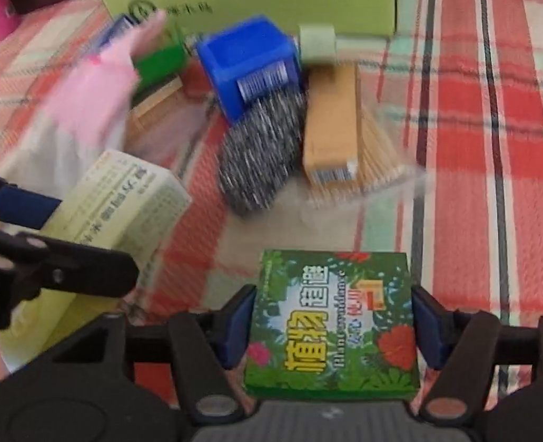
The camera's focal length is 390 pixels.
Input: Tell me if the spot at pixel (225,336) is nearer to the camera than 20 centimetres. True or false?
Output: True.
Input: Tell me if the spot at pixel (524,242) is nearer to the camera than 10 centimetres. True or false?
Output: False.
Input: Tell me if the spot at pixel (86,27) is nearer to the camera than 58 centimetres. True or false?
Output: True.
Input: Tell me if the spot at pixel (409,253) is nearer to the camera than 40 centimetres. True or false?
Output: True.
